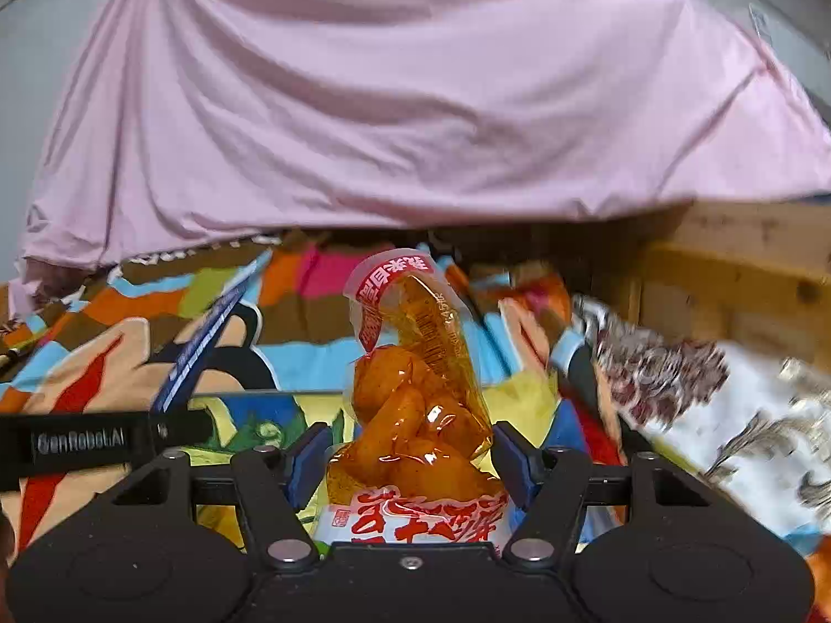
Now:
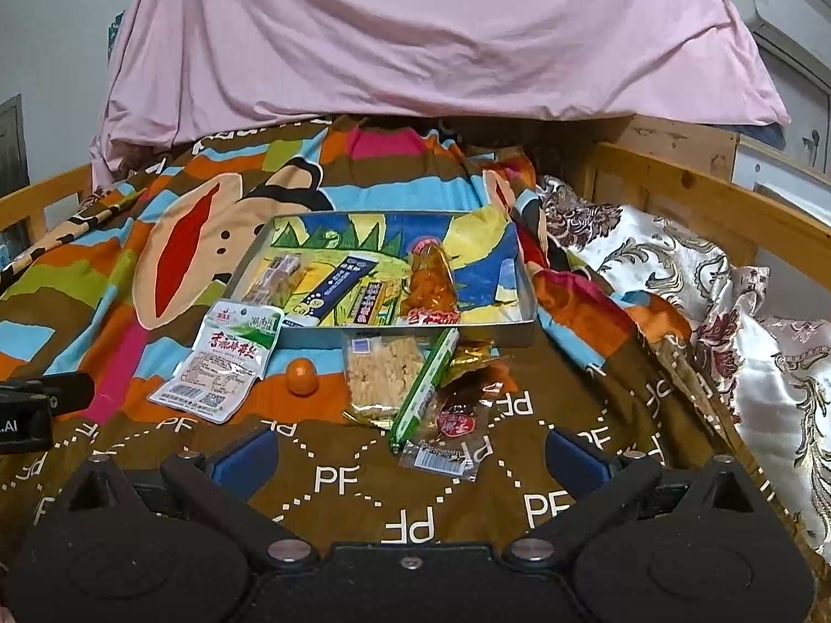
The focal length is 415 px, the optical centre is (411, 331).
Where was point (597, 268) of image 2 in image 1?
[708, 469]
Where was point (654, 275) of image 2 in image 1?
[809, 477]
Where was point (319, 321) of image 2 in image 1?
out of view
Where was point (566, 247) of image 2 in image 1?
[643, 426]
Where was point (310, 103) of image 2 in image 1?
[254, 214]
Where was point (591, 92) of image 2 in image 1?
[638, 172]
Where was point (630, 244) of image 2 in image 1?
[763, 423]
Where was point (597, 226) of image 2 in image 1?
[689, 385]
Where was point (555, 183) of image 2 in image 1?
[598, 311]
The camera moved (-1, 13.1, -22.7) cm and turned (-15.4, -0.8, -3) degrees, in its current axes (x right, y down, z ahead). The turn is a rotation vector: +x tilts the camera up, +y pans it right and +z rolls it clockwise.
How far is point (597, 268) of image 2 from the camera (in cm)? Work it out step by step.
Same point in image 1: (708, 469)
Lens distortion: too large to triangulate
Depth by eye: about 49.5 cm
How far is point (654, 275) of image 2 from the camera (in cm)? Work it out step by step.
Same point in image 1: (809, 477)
Lens distortion: too large to triangulate
Depth by eye: about 41.2 cm
